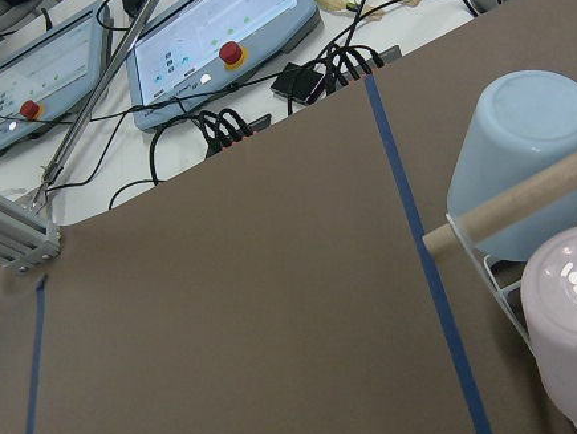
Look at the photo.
Question: If you measured straight from the spot at pixel 74,151 to the spot at pixel 466,426 with a ruler, what would you get?
Options: 743 mm | 1298 mm
Answer: 743 mm

Question: If you measured straight from the spot at pixel 556,376 to the spot at pixel 47,162 with a ruler, what would you get?
Options: 8260 mm | 882 mm | 1859 mm | 3919 mm
Answer: 882 mm

Question: If you measured straight from the spot at pixel 455,159 to the spot at pixel 133,12 with a ruler, what would you get?
Options: 736 mm | 1576 mm
Answer: 736 mm

